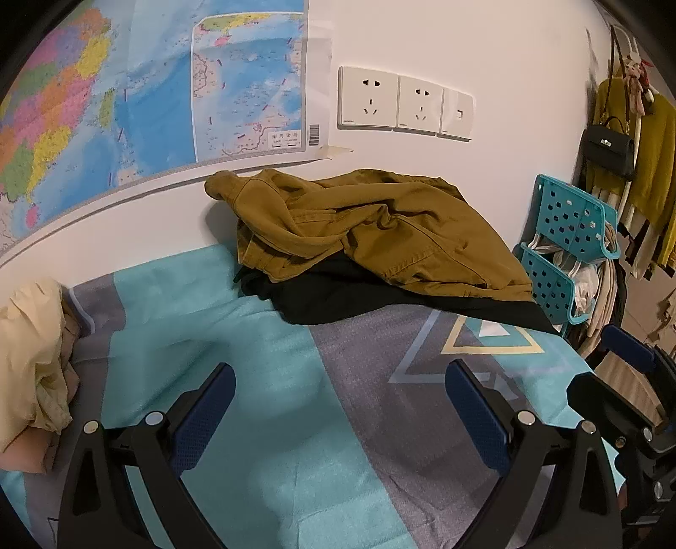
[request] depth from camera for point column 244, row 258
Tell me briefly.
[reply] 238 mm or so.
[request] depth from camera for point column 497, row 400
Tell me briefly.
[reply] 72 mm or so.
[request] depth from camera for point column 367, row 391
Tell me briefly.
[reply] 213 mm or so.
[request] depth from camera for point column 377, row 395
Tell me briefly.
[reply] 210 mm or so.
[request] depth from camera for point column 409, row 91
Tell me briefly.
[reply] 282 mm or so.
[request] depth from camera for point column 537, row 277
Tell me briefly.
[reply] 603 mm or so.
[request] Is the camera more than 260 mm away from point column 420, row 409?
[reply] no
